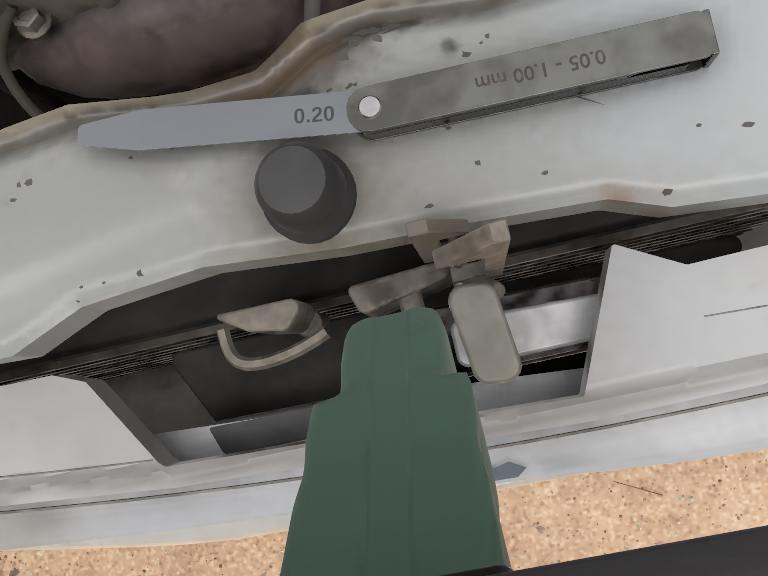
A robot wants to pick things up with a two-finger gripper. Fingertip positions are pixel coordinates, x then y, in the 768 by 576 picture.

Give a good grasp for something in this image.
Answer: [[396, 29], [435, 187]]

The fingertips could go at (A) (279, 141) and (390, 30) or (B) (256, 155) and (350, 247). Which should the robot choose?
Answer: B

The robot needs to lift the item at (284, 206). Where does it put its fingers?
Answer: [[258, 256], [363, 138]]

